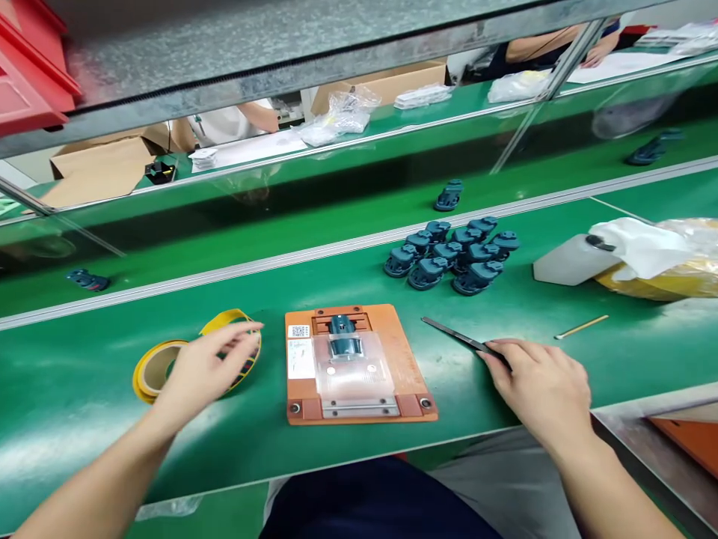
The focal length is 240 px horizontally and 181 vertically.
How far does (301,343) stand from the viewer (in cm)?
37.3

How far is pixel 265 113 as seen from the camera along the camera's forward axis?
873mm

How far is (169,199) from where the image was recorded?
794mm

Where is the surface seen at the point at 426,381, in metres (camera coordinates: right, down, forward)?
(0.087, 0.204, 0.369)

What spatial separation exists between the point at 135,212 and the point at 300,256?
899 millimetres

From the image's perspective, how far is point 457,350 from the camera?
40.0cm

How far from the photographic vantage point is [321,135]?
2.843ft

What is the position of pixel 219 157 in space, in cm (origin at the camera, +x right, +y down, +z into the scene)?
(-54.2, -59.1, 81.4)

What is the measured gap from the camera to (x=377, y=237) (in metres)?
0.516

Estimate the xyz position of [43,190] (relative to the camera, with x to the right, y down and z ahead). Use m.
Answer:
(-1.481, -0.505, 0.764)

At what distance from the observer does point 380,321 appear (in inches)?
15.65

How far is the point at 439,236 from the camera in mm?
482

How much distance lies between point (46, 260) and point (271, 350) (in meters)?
1.531

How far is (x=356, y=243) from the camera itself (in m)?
0.499
